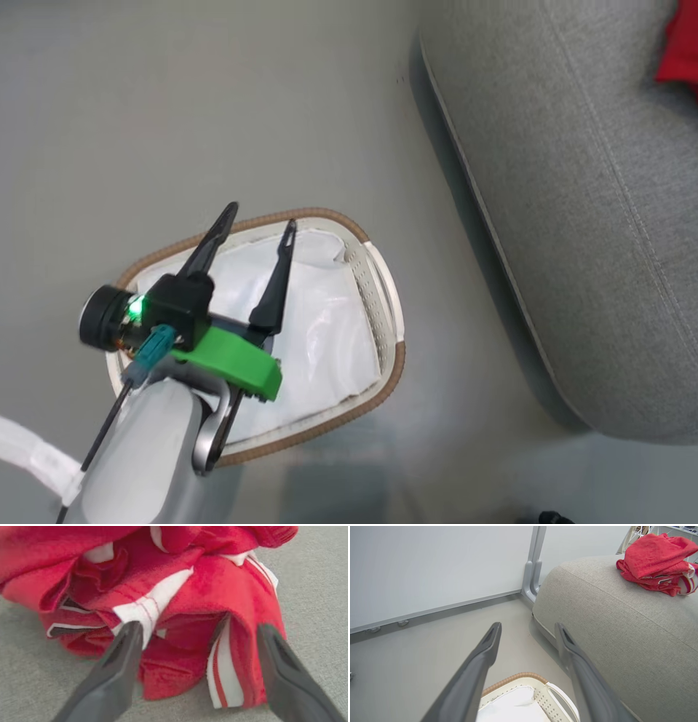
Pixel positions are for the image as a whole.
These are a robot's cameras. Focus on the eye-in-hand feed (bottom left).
Q: Camera distance of the clothing at pixel <141, 554> in cm?
A: 13.6 cm
Q: Work out how far the clothing at pixel <141, 554> is from the surface at <79, 711>. Report lengths in cm.
A: 8.3 cm
Q: Report the depth value at the surface at <56, 614>. Report lengths in cm.
A: 14.9 cm
Q: Tell me the distance from the viewpoint to the surface at <196, 561>. Report lengths in cm.
A: 14.3 cm
Q: i need the depth for the surface at <107, 587>
Report lengths in cm.
A: 13.1 cm
